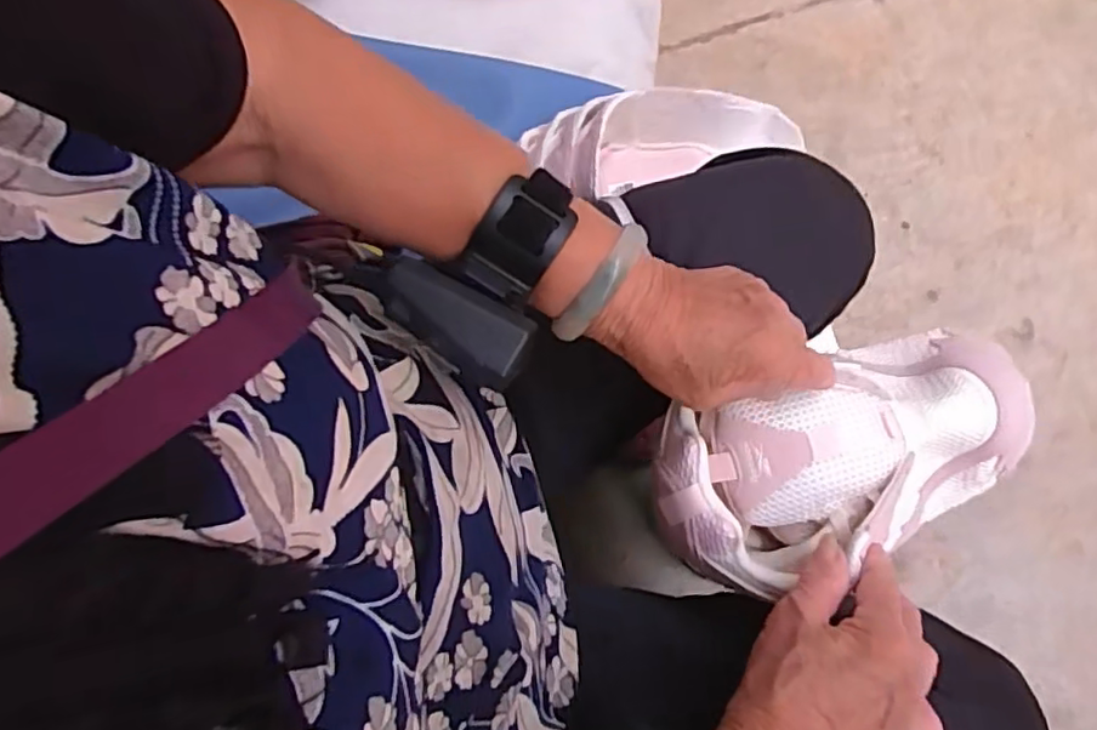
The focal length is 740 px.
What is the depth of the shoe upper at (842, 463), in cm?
42.6
